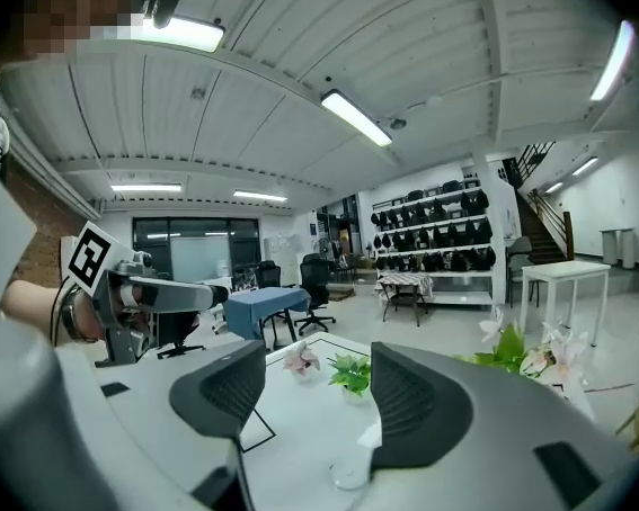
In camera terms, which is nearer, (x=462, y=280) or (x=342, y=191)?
(x=462, y=280)

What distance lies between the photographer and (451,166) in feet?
15.531

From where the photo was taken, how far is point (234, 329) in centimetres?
159.5

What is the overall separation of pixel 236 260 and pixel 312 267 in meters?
3.131

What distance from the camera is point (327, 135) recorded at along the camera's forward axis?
228.4 centimetres

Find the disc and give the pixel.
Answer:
[348,473]

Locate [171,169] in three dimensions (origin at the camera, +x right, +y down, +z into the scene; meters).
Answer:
(-2.345, -1.393, 2.032)

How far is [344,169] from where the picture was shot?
3417mm

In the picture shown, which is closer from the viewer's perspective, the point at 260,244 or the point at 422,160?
the point at 422,160

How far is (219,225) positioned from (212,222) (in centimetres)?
22.0

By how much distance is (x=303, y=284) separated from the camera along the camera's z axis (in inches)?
109.46

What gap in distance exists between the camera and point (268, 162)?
284.2 cm

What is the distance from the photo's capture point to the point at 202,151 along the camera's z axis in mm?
2099

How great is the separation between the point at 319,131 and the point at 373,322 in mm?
3004

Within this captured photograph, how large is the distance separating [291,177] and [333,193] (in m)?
1.330

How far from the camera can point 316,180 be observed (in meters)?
3.850

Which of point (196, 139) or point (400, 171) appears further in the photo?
point (400, 171)

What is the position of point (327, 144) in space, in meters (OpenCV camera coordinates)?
(0.133, -1.823, 2.516)
